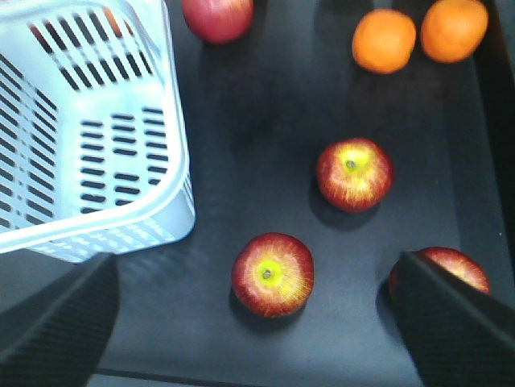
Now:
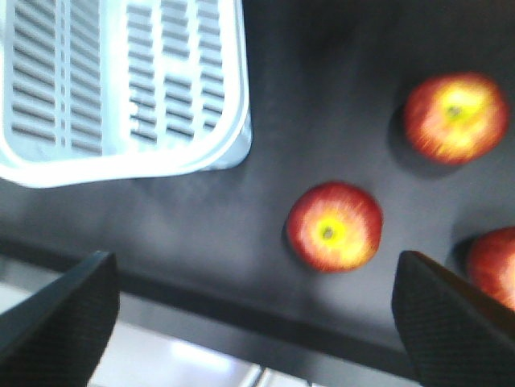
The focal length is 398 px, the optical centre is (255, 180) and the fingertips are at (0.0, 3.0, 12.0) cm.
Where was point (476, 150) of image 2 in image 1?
[373, 192]
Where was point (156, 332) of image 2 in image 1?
out of view
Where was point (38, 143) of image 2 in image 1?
out of view
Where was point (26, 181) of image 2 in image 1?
out of view
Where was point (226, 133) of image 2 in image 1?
[170, 184]
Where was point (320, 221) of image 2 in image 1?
[259, 264]
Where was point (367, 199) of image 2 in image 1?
[296, 241]
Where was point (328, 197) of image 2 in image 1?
[263, 242]
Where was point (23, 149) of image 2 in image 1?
out of view
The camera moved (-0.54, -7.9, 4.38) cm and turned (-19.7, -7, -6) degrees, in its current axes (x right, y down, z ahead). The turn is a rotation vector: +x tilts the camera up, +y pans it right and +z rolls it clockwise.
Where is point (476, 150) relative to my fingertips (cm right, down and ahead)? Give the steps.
Match in image 1: (373, 192)
Lens distortion: small
Without the rotation = (373, 192) rotated by (19.7, 7, 6) degrees = (441, 65)
Shift in y = 65 - 150 = -85 px
Pixels from centre = 65 - 180 = -115 px
Depth = (focal length * move down - pixels from centre * move ahead) / shift = (398 * (-7.9) - (-115) * 4.38) / (-85) = (-3144.2 - (-503.7)) / (-85) = -2640.5 / (-85) = 31.1 cm
Right of the camera ≈ 17.1 cm
Down from the camera ≈ -2.3 cm
Offset = (right, down, depth) - fingertips = (17.1, -2.3, 31.1) - (0.0, 3.0, 12.0) = (17.1, -5.3, 19.1) cm
Would closing now pinch that exact spot? no
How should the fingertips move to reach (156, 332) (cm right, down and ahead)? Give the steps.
Match in image 1: out of view, so can't triangulate
Depth ≈ 32.5 cm
Right of the camera = (x - centre x) * depth / focal length = (156 - 255) * 32.5 / 398 = -8.1 cm
Down from the camera = (y - centre y) * depth / focal length = (332 - 180) * 32.5 / 398 = 12.4 cm
Offset = (right, down, depth) - fingertips = (-8.1, 12.4, 32.5) - (0.0, 3.0, 12.0) = (-8.1, 9.4, 20.5) cm
Would closing now pinch that exact spot? no
